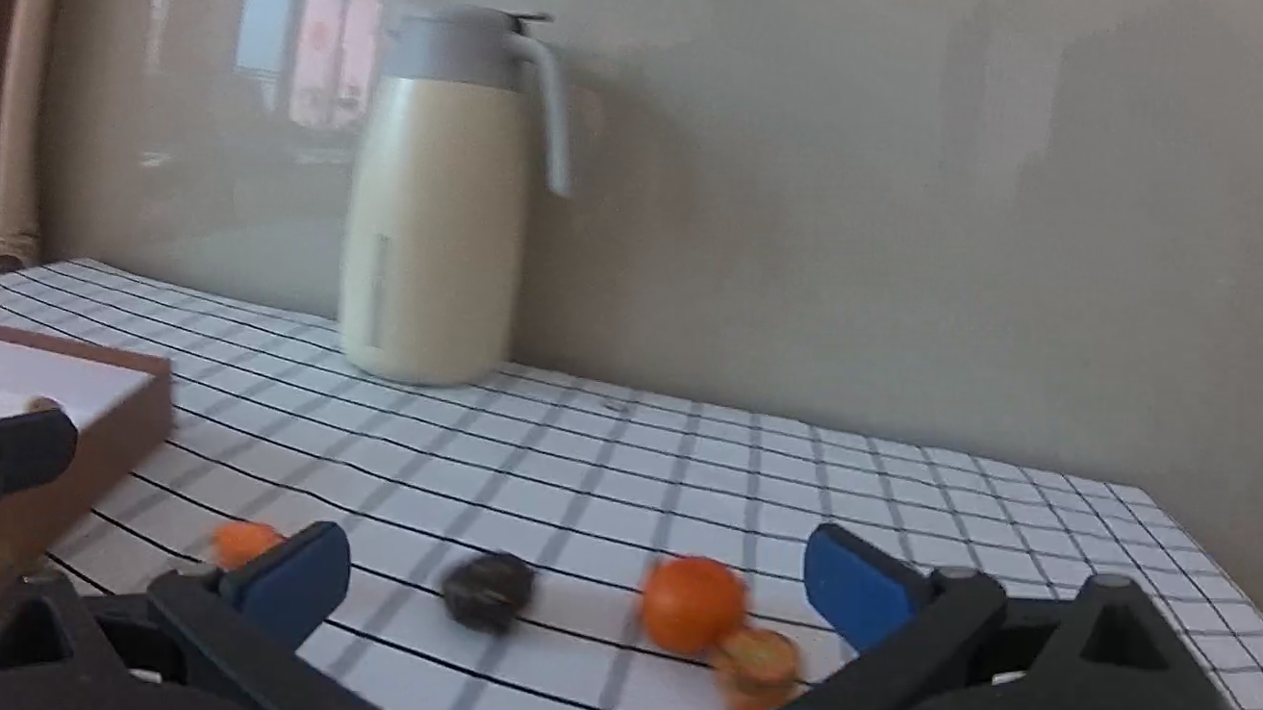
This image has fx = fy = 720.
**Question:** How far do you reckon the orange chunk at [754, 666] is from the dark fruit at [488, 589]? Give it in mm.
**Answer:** The vector from the orange chunk to the dark fruit has a length of 102 millimetres.

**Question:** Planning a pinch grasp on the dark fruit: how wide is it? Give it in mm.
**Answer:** The real-world width of the dark fruit is close to 36 millimetres.

